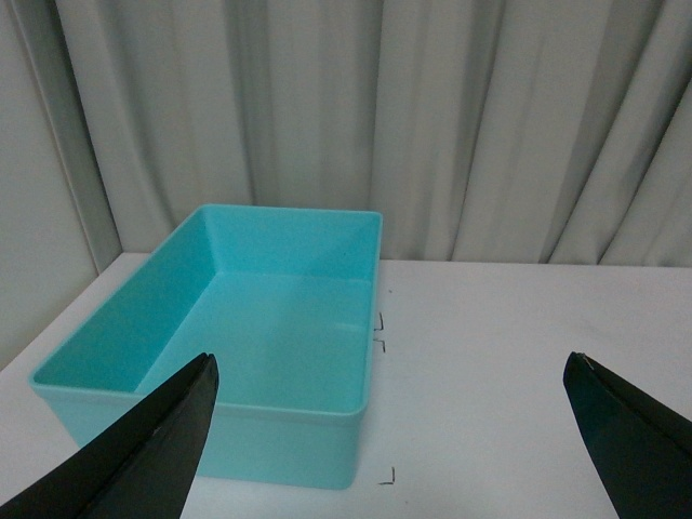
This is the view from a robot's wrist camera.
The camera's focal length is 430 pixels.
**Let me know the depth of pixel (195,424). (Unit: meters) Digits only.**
0.088

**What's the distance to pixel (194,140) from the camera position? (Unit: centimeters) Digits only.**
50.0

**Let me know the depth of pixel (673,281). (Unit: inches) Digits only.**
23.6

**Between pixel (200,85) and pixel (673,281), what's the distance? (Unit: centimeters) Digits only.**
66.8

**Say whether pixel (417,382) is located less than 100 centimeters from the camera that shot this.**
yep

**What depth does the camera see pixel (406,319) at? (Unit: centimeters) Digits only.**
52.7

